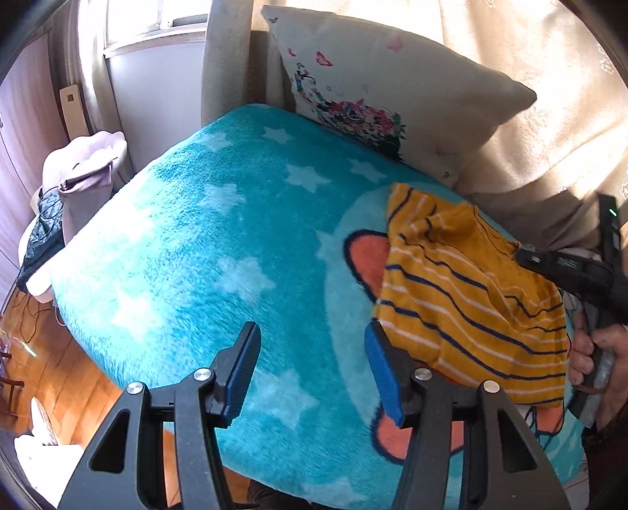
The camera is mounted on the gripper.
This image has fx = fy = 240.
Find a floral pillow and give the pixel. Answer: column 385, row 97
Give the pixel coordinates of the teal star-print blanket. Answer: column 220, row 243
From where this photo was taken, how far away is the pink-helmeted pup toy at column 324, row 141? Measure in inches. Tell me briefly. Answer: The camera can't see the pink-helmeted pup toy from here.
